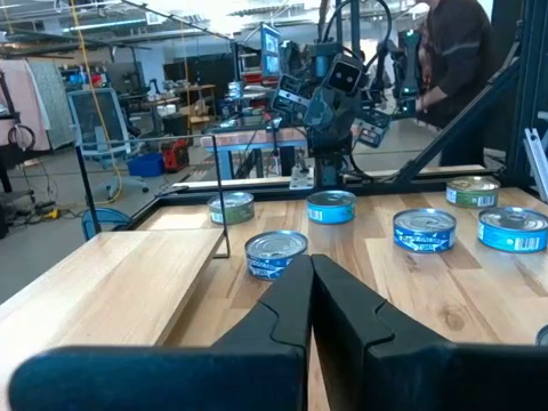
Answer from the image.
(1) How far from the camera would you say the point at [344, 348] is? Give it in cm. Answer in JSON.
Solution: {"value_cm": 7.1}
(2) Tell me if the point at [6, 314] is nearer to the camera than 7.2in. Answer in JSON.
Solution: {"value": false}
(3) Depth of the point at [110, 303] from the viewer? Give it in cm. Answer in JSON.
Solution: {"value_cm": 37.5}
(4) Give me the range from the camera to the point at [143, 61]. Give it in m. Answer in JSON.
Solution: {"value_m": 4.108}
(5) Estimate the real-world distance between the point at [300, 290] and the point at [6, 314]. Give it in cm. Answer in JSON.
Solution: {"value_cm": 41.0}
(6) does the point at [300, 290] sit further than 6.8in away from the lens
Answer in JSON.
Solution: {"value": false}
